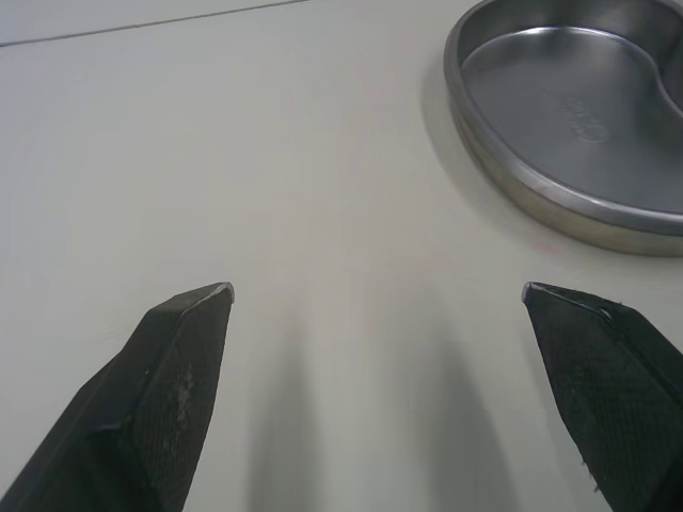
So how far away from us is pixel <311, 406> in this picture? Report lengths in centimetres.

approx. 12.8 cm

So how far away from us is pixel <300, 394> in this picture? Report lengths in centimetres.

approx. 13.1 cm

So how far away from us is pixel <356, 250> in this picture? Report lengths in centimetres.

approx. 15.6 cm

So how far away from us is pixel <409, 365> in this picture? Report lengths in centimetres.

approx. 13.3 cm

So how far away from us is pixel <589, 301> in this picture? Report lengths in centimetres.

approx. 8.0 cm

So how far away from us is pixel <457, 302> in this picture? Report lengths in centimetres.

approx. 14.3 cm

